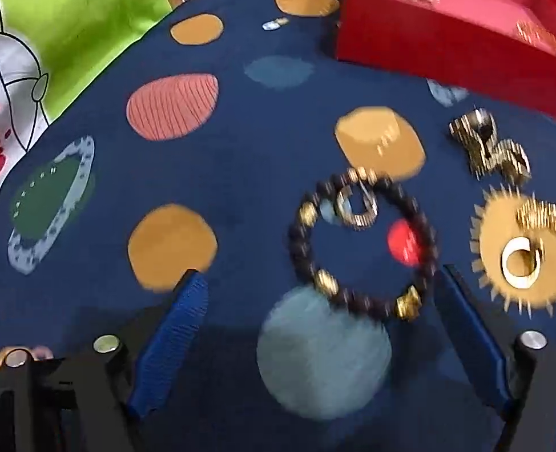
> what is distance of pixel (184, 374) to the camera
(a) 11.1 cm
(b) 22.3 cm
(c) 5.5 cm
a
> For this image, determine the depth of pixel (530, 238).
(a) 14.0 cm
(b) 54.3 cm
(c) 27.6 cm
a
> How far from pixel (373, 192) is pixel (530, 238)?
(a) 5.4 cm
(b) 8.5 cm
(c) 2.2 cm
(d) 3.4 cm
b
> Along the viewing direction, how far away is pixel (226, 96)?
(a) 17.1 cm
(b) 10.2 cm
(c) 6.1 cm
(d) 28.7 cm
a
